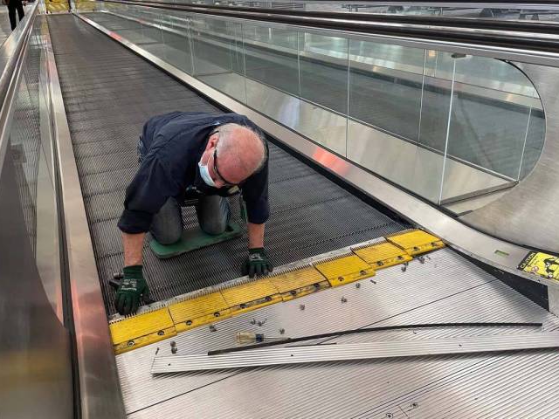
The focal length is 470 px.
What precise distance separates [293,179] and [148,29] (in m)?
8.31

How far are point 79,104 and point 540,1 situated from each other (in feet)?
18.4

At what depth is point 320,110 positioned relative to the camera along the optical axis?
511 cm

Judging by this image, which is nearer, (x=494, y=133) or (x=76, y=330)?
(x=76, y=330)

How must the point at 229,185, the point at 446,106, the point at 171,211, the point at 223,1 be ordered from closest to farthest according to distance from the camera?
1. the point at 229,185
2. the point at 171,211
3. the point at 446,106
4. the point at 223,1

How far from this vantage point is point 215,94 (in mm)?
6595

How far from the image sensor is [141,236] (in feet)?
7.74

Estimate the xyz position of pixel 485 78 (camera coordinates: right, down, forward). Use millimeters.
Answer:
(1579, -1002, 3602)

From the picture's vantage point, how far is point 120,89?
7440 millimetres

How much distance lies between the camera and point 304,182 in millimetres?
3985

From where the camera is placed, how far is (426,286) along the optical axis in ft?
8.25

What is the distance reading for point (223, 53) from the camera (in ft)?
22.2

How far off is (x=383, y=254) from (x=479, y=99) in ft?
5.78

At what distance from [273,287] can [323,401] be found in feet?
2.61

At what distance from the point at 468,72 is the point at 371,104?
1925 mm

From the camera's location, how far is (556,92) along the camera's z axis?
226 centimetres

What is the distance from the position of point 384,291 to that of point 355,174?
1.50m

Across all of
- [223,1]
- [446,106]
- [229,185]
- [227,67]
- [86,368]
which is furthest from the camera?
[223,1]

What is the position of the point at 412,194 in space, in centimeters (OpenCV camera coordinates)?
(95, -11, 336)

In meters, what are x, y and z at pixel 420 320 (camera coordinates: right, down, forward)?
(0.68, 0.54, 2.26)

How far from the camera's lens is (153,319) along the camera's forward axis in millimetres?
2308

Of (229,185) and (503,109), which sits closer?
(229,185)

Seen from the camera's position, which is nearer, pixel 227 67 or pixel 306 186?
pixel 306 186
